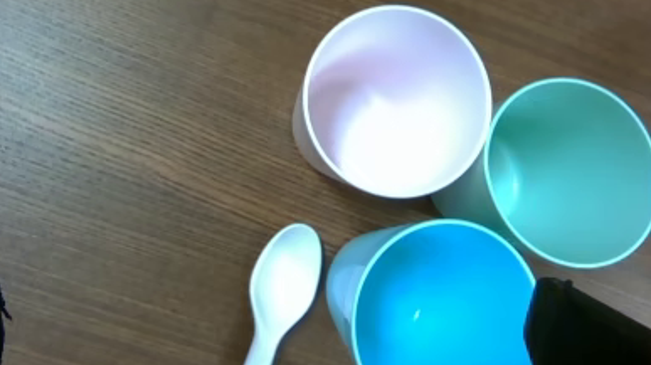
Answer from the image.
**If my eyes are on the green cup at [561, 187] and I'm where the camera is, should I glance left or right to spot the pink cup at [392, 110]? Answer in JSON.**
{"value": "left"}

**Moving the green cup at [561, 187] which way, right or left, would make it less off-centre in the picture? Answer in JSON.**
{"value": "left"}

